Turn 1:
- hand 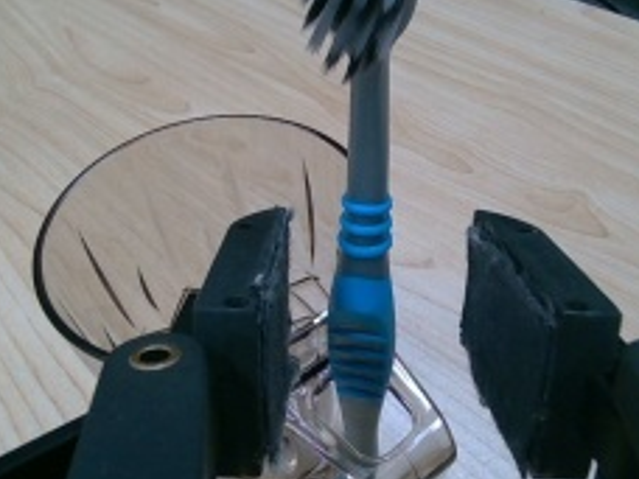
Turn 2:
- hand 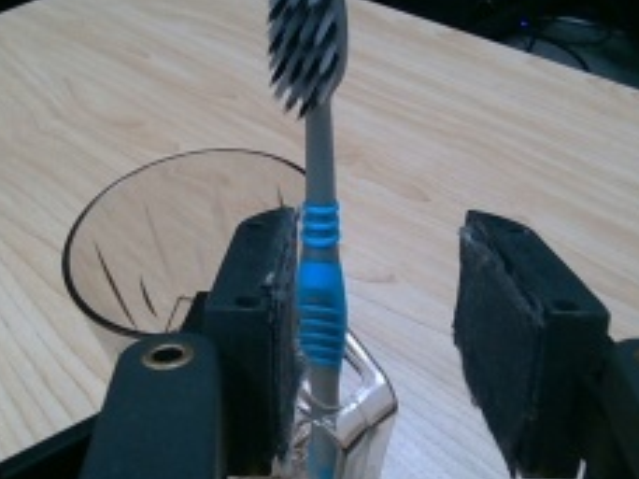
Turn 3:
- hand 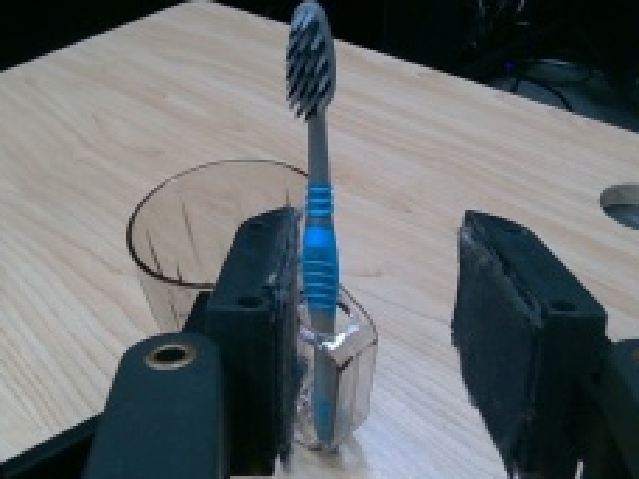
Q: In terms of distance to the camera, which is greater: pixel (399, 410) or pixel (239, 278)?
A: pixel (399, 410)
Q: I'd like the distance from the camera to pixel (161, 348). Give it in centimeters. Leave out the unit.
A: 7.3
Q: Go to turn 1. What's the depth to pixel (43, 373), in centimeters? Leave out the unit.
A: 23.1
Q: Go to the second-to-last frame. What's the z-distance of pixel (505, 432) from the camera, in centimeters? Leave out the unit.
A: 8.4
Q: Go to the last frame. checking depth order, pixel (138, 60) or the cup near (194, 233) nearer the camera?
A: cup near (194, 233)
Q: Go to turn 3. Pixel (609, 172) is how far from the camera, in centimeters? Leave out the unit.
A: 41.3
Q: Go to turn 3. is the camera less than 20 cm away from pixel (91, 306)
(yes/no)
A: no
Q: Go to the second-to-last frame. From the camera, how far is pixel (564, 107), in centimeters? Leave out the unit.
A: 38.9
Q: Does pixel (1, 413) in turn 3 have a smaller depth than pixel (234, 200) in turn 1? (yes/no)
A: no
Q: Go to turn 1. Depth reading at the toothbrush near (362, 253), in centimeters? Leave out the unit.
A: 8.2
